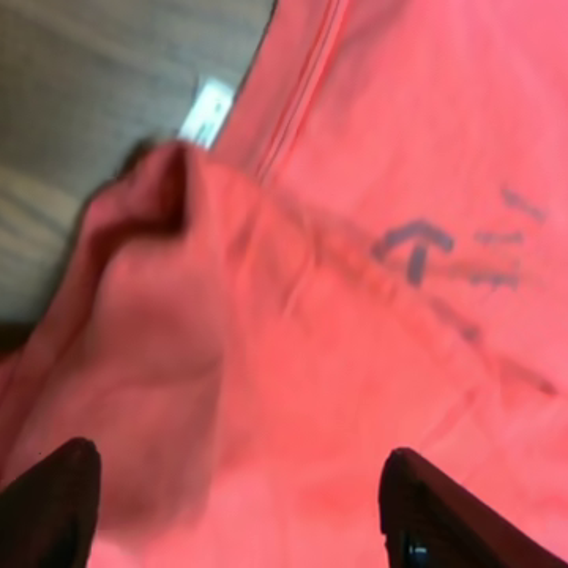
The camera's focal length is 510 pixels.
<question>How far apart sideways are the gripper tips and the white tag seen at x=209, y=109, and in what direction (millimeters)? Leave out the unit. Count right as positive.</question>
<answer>-11</answer>
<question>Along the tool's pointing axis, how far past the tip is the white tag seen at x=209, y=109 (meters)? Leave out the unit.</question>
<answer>0.098</answer>
